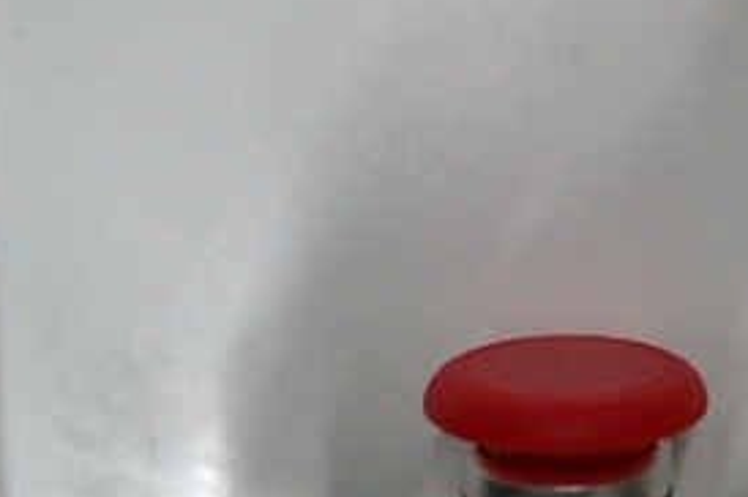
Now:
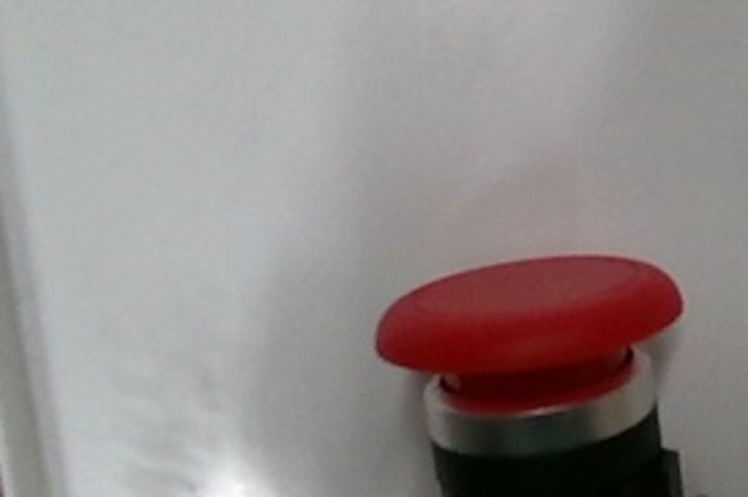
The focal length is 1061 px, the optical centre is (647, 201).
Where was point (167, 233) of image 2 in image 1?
[127, 300]
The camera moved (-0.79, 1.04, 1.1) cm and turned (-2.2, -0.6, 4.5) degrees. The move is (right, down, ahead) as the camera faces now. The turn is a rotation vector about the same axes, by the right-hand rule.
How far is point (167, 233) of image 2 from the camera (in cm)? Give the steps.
In image 1: (127, 300)
Lens distortion: small
Corrected for the turn = (127, 300) rotated by (2.2, 0.6, -4.5) degrees = (150, 298)
Disparity in y = 298 - 233 = 65 px
Pixels from centre = 298 - 201 = 97 px
Depth = (focal length * move down - pixels from centre * move ahead) / disparity = (1061 * 1.04 - 97 * 1.1) / 65 = (1103.44 - 106.7) / 65 = 996.74 / 65 = 15.3 cm
